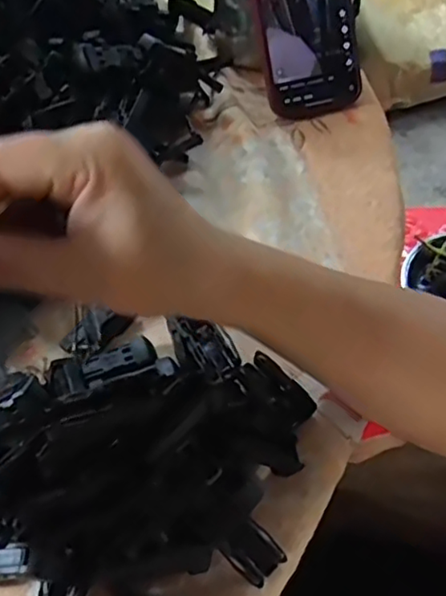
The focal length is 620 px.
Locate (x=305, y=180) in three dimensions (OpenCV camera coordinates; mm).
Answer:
(59, -83, 447)

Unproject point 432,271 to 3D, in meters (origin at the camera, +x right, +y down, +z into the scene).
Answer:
(0.264, -0.032, 0.783)

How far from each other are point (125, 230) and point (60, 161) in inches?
1.26

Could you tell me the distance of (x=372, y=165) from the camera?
0.46m

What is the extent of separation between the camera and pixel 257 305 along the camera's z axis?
0.26 meters

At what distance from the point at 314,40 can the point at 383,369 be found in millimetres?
306

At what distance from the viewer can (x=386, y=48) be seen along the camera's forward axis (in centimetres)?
192.3

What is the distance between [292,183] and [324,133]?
0.07 m

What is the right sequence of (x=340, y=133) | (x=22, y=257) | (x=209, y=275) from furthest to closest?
(x=340, y=133) > (x=209, y=275) > (x=22, y=257)

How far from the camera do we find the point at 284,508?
0.29m

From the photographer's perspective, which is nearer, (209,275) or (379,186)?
(209,275)

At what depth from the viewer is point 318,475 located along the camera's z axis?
0.30 meters

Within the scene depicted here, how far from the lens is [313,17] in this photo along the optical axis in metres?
0.49

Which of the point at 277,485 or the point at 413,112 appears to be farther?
the point at 413,112

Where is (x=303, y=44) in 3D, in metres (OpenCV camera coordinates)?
(0.062, -0.192, 0.485)

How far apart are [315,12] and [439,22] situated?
5.765 feet

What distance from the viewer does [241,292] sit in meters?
0.26

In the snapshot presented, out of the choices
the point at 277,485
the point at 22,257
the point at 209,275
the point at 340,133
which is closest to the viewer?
the point at 22,257

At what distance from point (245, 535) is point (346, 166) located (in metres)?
0.29

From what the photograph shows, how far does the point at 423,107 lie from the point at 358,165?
1.61 m

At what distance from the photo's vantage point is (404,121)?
1.85 meters

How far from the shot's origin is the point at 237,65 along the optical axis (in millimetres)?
556
